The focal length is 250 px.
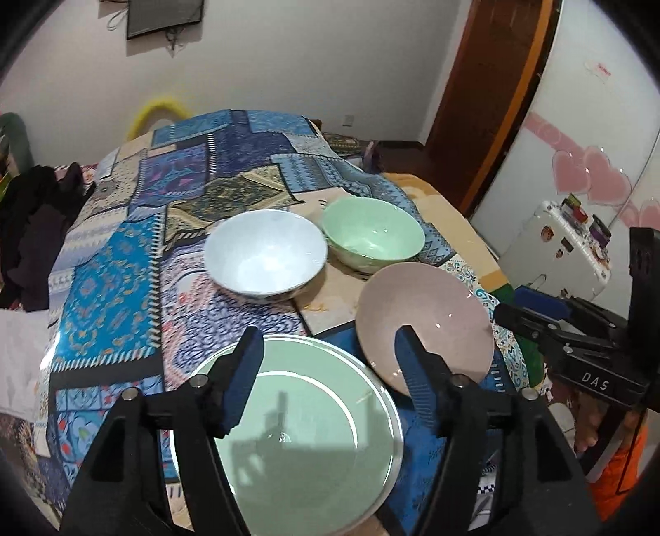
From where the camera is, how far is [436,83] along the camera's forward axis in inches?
61.53

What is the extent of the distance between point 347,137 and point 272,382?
149.3 cm

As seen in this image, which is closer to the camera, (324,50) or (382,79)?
(324,50)

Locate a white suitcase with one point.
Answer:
(565, 252)

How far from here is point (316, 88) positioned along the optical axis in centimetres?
126.6

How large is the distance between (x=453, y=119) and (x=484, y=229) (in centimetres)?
107.8

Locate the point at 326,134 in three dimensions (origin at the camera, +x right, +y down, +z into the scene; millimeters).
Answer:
(-26, -824, 1430)

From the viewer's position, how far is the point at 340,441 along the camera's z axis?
17.4cm

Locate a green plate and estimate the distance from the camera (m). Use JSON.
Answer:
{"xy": [305, 445], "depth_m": 0.172}

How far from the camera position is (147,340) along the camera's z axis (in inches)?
8.74

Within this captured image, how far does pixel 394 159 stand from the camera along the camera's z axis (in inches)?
73.49

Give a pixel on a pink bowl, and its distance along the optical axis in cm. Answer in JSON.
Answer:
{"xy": [429, 318], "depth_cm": 26.7}

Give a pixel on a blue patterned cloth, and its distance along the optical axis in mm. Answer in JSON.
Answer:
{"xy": [124, 268], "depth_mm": 271}

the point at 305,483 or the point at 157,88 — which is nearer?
the point at 305,483

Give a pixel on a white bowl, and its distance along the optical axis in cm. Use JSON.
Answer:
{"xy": [266, 256], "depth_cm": 31.5}

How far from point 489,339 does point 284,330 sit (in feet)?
0.695

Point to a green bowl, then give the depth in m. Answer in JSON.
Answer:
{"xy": [373, 235], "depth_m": 0.367}

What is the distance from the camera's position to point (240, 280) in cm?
28.4

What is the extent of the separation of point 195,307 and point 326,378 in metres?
0.161

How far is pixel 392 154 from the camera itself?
1.926 metres

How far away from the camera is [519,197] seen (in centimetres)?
92.4

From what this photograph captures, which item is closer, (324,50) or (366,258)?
(366,258)

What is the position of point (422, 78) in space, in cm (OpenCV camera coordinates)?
(71.5, -146.9, 148.5)
